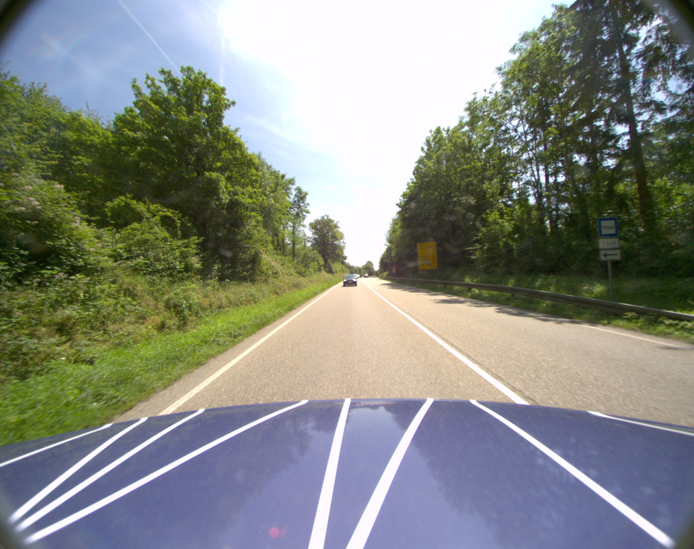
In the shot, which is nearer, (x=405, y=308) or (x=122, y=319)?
(x=122, y=319)

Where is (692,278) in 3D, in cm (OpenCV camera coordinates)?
(1213, 3, 859)

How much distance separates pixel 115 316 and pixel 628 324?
13540 millimetres

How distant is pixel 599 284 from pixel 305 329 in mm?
12634

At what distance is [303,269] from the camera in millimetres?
35307

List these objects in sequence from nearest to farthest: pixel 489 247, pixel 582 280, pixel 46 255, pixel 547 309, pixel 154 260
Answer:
pixel 46 255, pixel 547 309, pixel 154 260, pixel 582 280, pixel 489 247

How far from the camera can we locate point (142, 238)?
924 cm

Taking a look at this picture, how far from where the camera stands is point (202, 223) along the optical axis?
13.4 metres

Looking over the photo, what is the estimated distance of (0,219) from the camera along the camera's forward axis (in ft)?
16.1

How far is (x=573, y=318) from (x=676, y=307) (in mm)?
2870

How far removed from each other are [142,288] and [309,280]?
82.7 feet

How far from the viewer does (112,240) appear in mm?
9458

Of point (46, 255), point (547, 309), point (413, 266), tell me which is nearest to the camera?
point (46, 255)

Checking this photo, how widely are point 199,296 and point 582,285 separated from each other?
17.4 metres

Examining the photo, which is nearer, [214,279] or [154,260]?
[154,260]

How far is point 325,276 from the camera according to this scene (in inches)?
2076

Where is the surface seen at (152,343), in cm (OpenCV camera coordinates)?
(-548, 185, 681)

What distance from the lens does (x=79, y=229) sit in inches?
304

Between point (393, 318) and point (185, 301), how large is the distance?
768cm

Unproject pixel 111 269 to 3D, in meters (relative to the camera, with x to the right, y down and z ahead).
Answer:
(-7.22, -0.23, 7.44)

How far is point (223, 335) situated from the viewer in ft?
19.9

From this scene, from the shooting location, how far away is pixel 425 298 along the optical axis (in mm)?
15257

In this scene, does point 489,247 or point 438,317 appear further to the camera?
point 489,247
